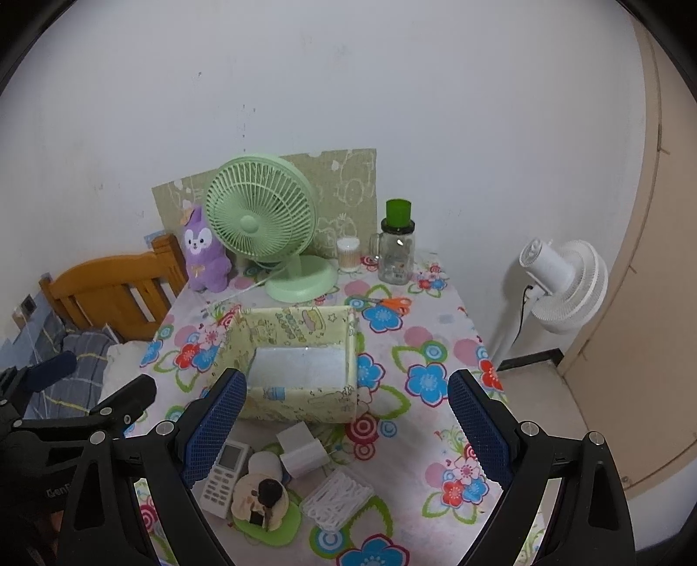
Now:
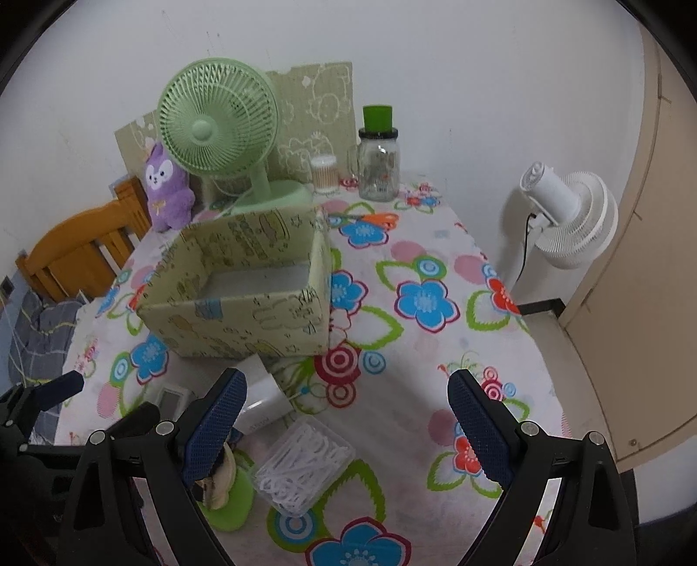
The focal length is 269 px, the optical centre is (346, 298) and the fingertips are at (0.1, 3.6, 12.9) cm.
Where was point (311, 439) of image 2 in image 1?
[344, 482]
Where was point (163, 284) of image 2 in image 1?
[224, 363]
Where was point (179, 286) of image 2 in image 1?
[235, 363]
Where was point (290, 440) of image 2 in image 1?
[329, 483]
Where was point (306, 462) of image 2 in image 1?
[340, 497]
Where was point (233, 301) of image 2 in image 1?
[294, 392]
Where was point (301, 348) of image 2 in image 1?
[337, 419]
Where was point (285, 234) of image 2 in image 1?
[322, 326]
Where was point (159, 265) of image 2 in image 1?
[217, 343]
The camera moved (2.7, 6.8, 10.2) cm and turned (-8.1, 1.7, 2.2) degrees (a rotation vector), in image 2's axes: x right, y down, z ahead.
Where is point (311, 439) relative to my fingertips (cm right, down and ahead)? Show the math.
In image 1: (344, 482)
Lens distortion: too large to triangulate
Depth by eye: about 21.3 cm
Right of the camera: about -3.1 cm
Down from the camera: about 12.5 cm
Offset = (right, down, depth) - fingertips = (-3.1, 12.5, 21.3) - (0.1, 3.6, 12.9) = (-3.2, 8.9, 8.4) cm
Is that point where the fingertips would close? no
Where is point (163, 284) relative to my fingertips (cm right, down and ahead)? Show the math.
In image 1: (224, 363)
Lens distortion: too large to triangulate
Depth by eye: about 26.0 cm
Right of the camera: about -21.3 cm
Down from the camera: about -1.6 cm
Offset = (right, down, depth) - fingertips = (-21.3, -1.6, 26.0) - (0.1, 3.6, 12.9) = (-21.4, -5.2, 13.1) cm
Is that point where the fingertips would close? no
